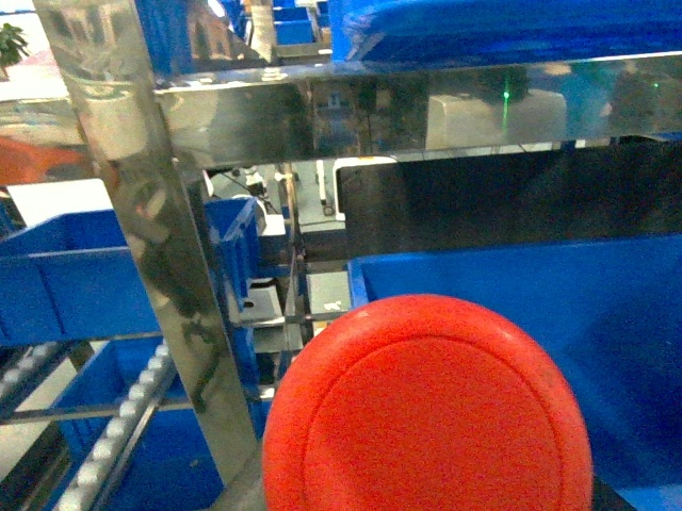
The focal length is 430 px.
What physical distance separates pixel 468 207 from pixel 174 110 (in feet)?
1.333

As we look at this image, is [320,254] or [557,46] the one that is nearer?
[557,46]

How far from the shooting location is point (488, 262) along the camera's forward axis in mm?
534

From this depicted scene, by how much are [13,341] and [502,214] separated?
0.842 metres

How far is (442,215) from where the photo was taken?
527 mm

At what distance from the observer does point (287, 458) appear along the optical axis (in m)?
0.064

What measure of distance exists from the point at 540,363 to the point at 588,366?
586 millimetres

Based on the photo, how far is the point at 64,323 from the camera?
747 millimetres

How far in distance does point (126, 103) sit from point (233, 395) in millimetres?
184

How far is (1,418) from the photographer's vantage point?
64.1 centimetres

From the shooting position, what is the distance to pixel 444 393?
0.069 metres

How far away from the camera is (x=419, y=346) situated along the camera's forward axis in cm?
7.1

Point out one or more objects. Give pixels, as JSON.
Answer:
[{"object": "shiny upright post", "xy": [160, 245]}]

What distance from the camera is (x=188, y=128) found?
0.186m

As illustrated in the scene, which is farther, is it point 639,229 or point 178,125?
point 639,229

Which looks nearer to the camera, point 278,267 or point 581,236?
point 581,236

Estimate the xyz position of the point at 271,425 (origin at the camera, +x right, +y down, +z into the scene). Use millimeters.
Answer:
(-13, 27, 71)

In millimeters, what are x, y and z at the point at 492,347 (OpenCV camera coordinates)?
(23, 13, 70)
